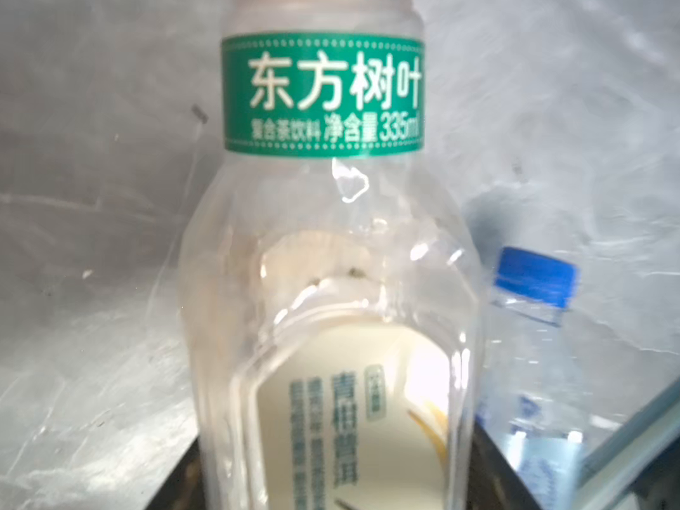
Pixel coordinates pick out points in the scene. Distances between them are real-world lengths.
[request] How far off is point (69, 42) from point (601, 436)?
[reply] About 0.328 m.
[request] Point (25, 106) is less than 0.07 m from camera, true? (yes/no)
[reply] No.
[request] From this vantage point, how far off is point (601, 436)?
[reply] About 0.270 m.
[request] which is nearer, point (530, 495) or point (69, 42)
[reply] Point (530, 495).
